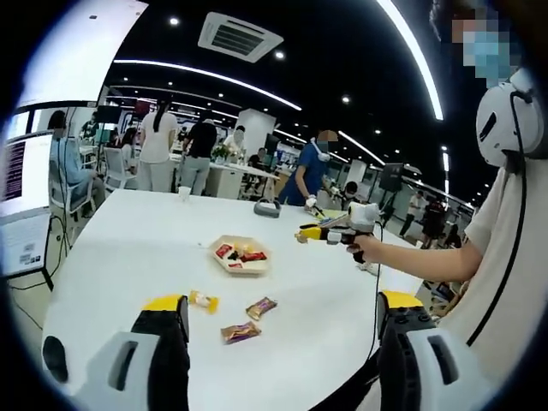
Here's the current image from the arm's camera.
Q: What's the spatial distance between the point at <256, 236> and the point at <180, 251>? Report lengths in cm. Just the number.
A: 36.1
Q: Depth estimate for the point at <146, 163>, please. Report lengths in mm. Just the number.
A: 1488
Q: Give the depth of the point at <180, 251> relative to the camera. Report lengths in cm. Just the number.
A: 52.1
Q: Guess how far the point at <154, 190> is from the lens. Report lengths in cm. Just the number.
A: 167.2
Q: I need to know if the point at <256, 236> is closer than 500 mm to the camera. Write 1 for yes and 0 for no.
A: 0
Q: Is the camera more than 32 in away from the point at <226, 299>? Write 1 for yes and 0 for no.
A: 0
